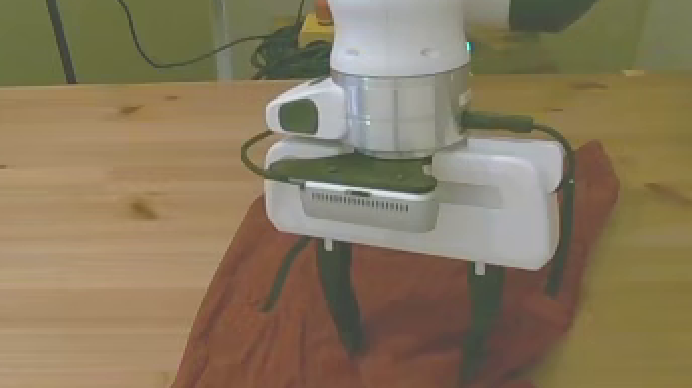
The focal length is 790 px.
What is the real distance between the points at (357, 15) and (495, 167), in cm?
12.4
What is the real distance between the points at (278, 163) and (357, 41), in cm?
11.7
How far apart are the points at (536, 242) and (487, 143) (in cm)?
6.6
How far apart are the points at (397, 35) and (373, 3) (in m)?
0.024
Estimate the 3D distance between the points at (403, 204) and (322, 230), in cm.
6.7
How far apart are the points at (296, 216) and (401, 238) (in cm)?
7.8
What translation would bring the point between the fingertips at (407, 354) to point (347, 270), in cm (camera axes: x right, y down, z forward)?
-4.4, -6.2, -0.9
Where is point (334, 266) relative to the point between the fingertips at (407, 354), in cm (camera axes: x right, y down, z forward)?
-5.2, -6.5, -0.8
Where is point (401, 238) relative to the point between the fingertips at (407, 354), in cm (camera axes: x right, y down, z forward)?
-1.0, -9.0, -4.9
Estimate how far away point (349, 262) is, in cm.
56.3
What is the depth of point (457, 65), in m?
0.485
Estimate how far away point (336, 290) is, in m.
0.567
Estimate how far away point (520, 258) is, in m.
0.485
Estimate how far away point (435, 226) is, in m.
0.506
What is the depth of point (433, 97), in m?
0.468
